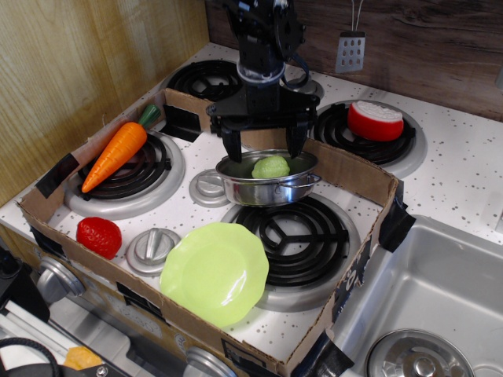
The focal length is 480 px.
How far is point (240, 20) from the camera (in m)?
0.377
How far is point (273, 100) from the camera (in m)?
0.411
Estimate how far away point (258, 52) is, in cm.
36.8
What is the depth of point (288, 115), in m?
0.446
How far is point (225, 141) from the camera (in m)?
0.446
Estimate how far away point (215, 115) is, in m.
0.428
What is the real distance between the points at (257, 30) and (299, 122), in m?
0.100
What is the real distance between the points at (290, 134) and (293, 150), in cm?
1.6
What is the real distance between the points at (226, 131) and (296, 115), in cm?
6.6
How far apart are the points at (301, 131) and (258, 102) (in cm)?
5.4
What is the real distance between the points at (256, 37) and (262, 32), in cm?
0.7
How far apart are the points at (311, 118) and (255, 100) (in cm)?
6.2
